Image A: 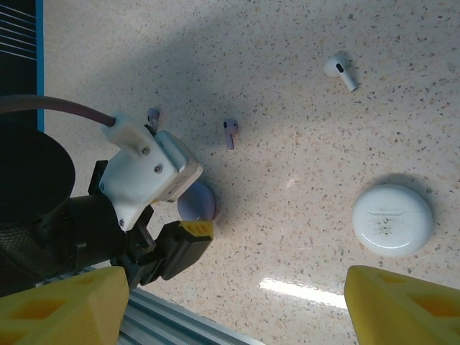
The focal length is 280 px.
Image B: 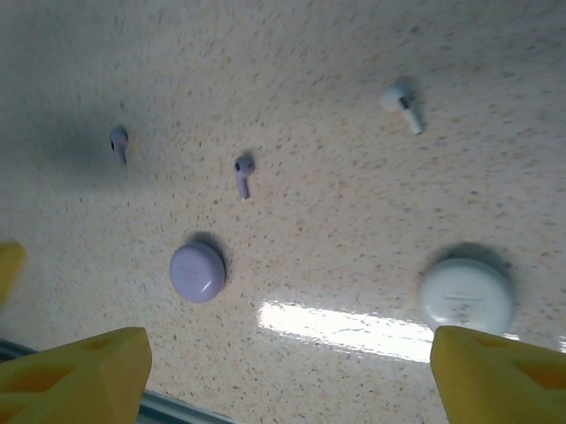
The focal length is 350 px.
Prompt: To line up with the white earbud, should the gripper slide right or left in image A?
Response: Right.

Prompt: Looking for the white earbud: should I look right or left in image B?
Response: Right.

